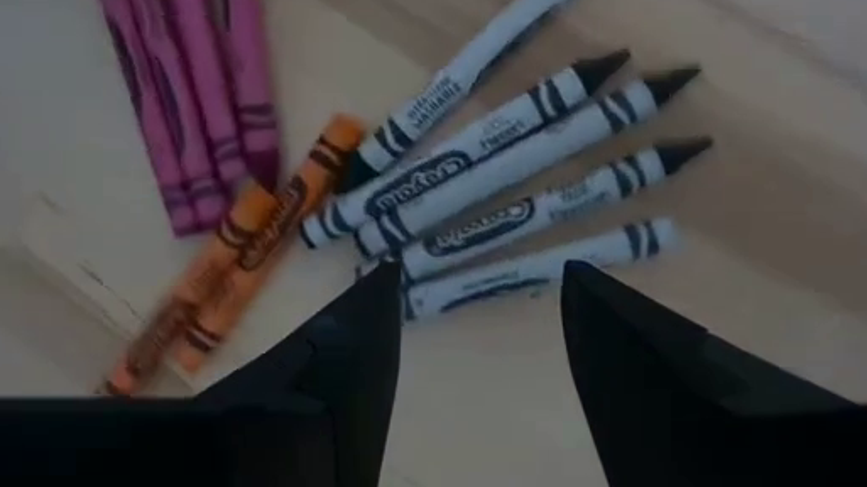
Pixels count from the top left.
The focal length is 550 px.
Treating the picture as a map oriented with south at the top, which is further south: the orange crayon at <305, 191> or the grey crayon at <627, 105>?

the grey crayon

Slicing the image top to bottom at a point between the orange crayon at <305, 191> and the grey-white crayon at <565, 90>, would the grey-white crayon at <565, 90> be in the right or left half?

right

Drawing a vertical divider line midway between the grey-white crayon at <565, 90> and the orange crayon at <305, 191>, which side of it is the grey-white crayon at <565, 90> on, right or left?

right

